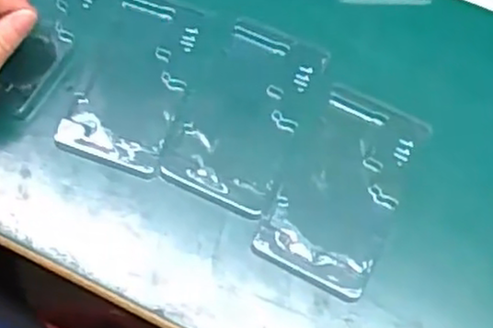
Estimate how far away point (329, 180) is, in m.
0.450
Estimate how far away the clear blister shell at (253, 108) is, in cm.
47.7
